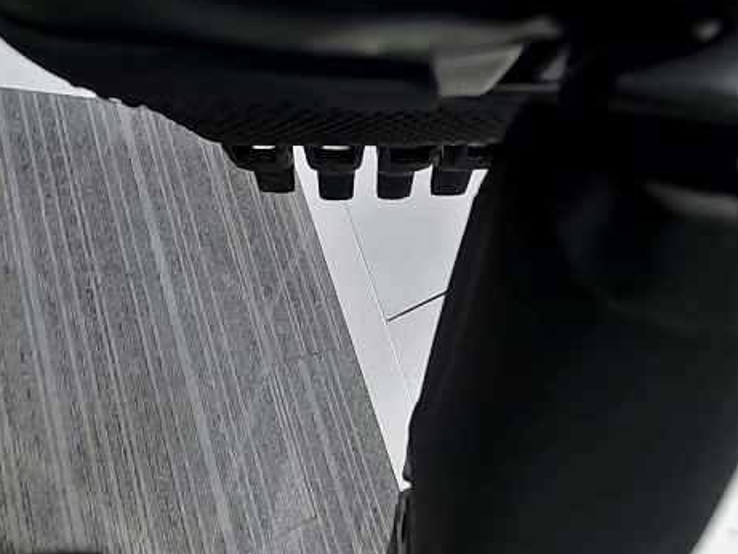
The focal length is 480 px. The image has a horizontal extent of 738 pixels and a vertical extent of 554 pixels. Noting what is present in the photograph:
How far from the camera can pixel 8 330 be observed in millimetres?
502

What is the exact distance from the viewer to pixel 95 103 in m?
0.65

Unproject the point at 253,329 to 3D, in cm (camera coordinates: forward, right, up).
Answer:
(68.4, -16.7, -7.4)

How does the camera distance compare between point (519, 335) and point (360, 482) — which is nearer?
point (519, 335)

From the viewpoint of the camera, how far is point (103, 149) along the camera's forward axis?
635mm

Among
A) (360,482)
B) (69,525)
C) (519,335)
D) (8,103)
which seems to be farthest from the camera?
(360,482)

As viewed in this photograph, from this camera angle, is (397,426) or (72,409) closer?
(72,409)

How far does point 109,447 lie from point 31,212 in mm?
291

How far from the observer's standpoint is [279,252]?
75.7 cm

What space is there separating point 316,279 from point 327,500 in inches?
12.98

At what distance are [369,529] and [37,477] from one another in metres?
0.43

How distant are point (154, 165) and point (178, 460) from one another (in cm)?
40.3

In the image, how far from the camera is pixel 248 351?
0.67 meters

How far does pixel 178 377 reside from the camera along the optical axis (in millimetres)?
595

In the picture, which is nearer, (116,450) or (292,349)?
(116,450)

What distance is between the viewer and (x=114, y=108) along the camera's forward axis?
66.8 cm

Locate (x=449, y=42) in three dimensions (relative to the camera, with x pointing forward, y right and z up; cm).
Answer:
(4.8, 0.8, 2.3)

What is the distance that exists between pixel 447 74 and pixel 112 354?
60.7cm

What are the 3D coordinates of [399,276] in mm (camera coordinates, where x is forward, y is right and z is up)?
(694, 43, 2)

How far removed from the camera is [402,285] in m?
0.69

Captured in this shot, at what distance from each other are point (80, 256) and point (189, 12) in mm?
623

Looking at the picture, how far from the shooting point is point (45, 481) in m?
0.48

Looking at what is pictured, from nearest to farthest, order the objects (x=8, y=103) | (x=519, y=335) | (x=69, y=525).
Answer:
1. (x=519, y=335)
2. (x=69, y=525)
3. (x=8, y=103)
